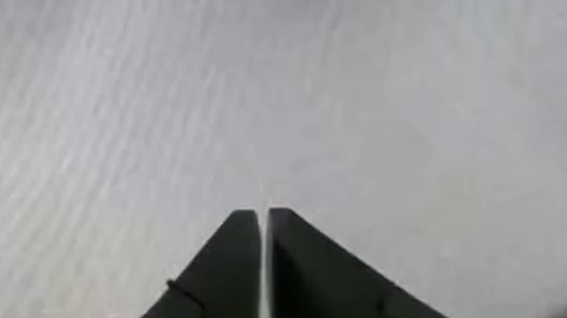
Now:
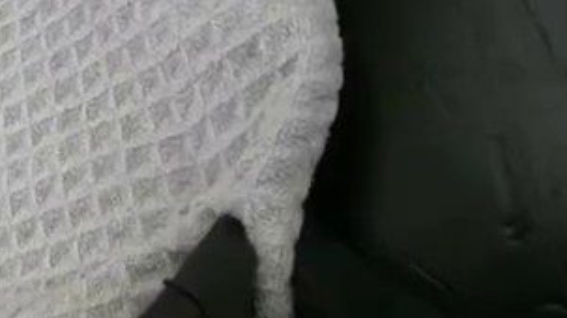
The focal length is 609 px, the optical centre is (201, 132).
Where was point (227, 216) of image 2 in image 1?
on the gripper
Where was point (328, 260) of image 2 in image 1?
on the gripper
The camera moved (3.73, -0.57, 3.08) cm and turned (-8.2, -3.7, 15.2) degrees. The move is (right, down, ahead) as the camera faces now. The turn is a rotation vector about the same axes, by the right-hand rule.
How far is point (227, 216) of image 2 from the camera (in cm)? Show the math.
In image 1: it moves with the camera, so can't triangulate
Estimated depth ≈ 10.2 cm
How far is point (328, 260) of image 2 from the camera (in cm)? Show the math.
In image 1: it moves with the camera, so can't triangulate
Estimated depth ≈ 8.2 cm
